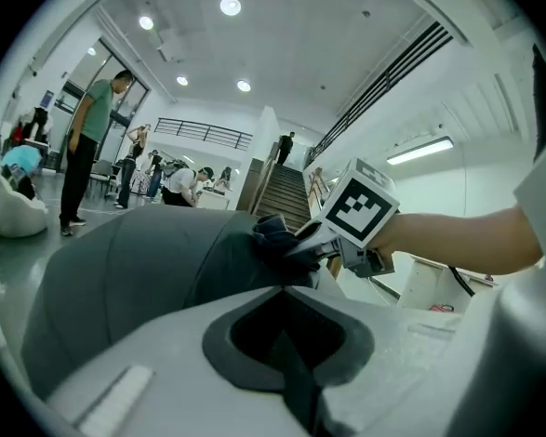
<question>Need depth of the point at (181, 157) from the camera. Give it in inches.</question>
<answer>around 228.8 inches</answer>
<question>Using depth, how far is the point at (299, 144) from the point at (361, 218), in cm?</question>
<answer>around 694.9 centimetres</answer>
